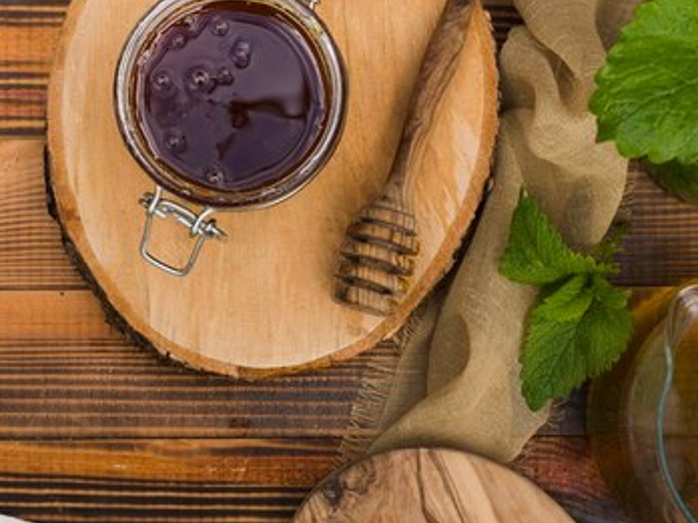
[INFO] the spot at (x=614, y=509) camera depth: 41 inches
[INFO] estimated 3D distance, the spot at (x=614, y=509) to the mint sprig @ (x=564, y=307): 6 inches
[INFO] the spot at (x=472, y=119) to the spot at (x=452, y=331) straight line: 5 inches
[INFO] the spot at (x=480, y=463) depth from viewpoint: 39 inches
